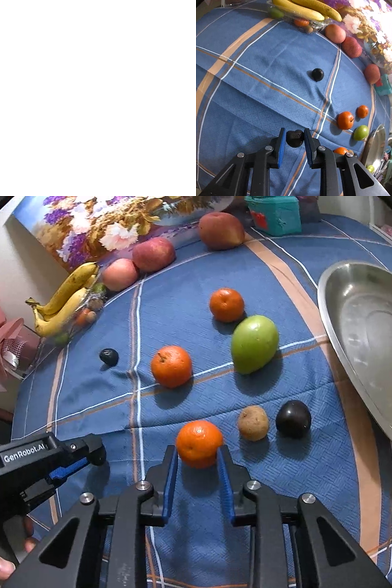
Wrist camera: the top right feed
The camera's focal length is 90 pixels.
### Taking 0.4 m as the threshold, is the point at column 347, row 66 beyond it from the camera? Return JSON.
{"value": false}

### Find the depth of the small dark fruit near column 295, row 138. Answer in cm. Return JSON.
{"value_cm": 11.5}

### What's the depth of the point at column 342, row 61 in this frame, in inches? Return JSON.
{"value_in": 9.2}

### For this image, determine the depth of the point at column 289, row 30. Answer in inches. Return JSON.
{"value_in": 7.7}

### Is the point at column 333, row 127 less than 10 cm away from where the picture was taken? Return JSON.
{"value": false}

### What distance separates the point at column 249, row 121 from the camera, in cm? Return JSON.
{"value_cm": 12.6}

